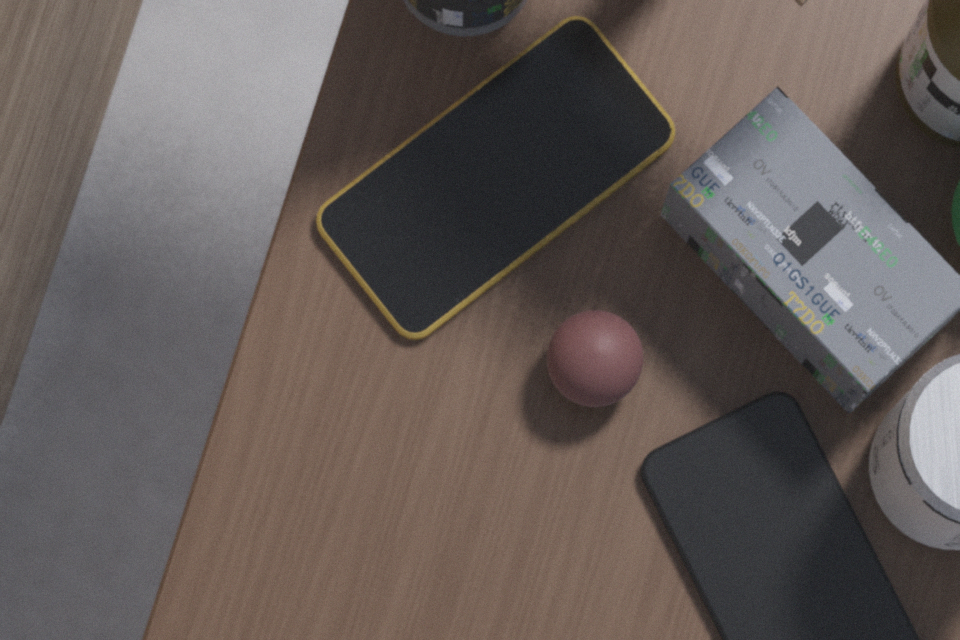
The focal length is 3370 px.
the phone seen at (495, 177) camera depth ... 1.52 meters.
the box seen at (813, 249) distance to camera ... 1.45 meters.
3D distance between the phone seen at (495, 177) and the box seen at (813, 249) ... 0.16 meters.
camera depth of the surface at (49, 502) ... 2.39 meters.
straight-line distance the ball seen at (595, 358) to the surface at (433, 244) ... 0.10 meters.
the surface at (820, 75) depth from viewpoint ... 1.54 meters.
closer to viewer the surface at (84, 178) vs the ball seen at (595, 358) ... The ball seen at (595, 358).
